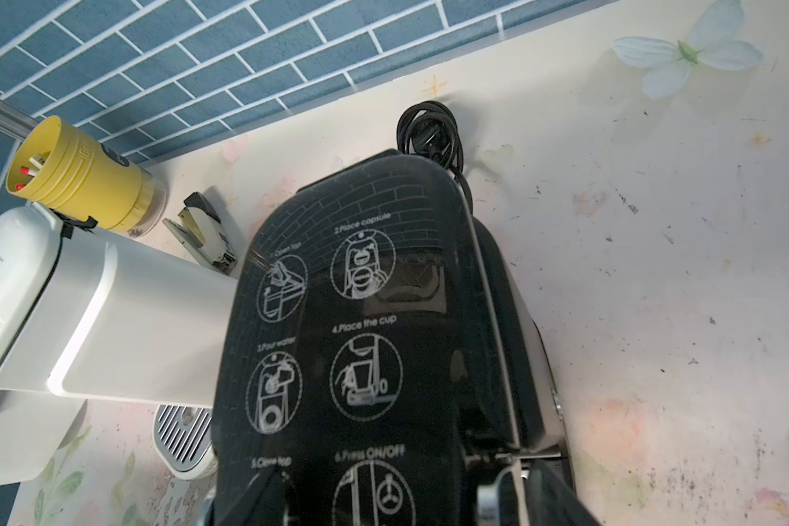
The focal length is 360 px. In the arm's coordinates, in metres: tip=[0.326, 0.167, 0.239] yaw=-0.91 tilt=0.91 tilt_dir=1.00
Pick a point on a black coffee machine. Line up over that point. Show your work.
Black coffee machine: pixel (389, 436)
Going straight down, the gripper lands at: (398, 478)
Error right in the image ~ 0.002 m
Error up in the image ~ 0.010 m
Image right, in the arm's axes = (cos(yaw), sin(yaw)) = (cos(-0.91), sin(-0.91)) = (0.614, -0.790)
Image up, in the arm's axes = (-sin(yaw), cos(yaw)) = (0.790, 0.614)
Move = error right * image right + error up * image up = 0.002 * (0.614, -0.790) + 0.010 * (0.790, 0.614) = (0.009, 0.005) m
Goal = tip + move = (0.326, 0.167) + (0.009, 0.005) = (0.335, 0.172) m
Length of the move = sqrt(0.009**2 + 0.005**2) = 0.010 m
Lined up before moving (within 0.02 m)? 0.010 < 0.02, so yes
